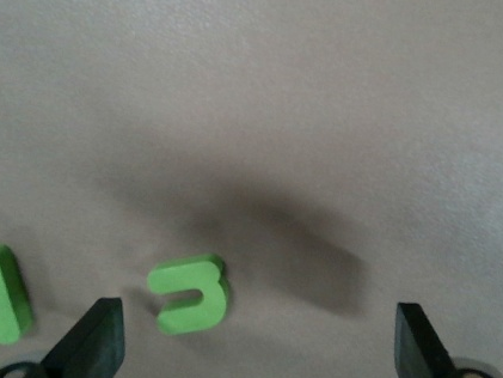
Prompt: move needed by the fingertips to reach the small green letter at (185,316), gripper frame
I need it in cm.
Response: left by 2.4, up by 0.7, back by 1.0

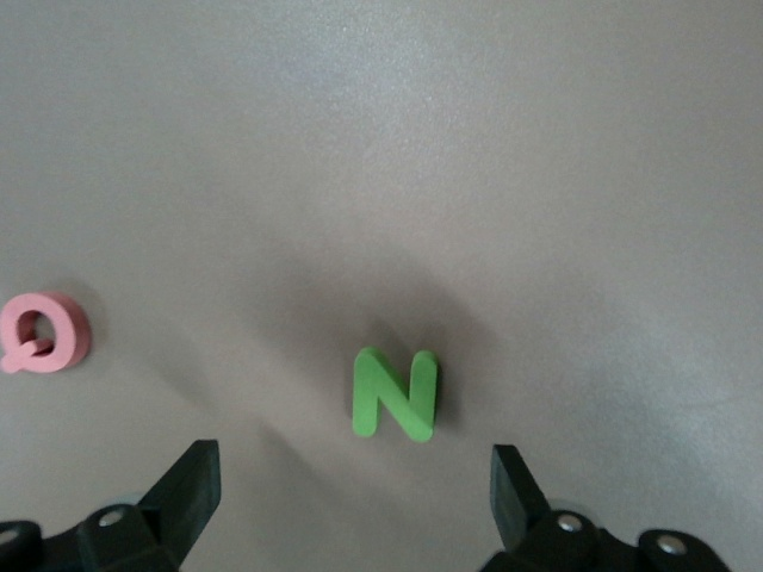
Prompt: move needed by the fingertips to reach the small green letter at (379,384), gripper frame
I need it in cm.
Response: right by 0.8, up by 2.9, forward by 0.4

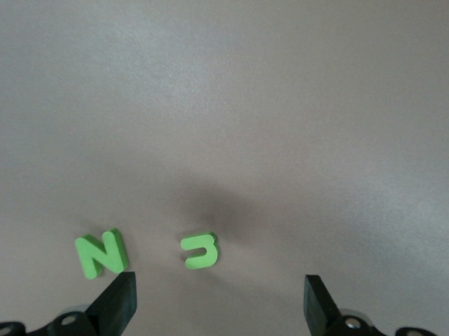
Prompt: move needed by the fingertips to reach the small green letter at (96,254), gripper frame
I need it in cm.
Response: left by 9.1, up by 0.6, forward by 3.9

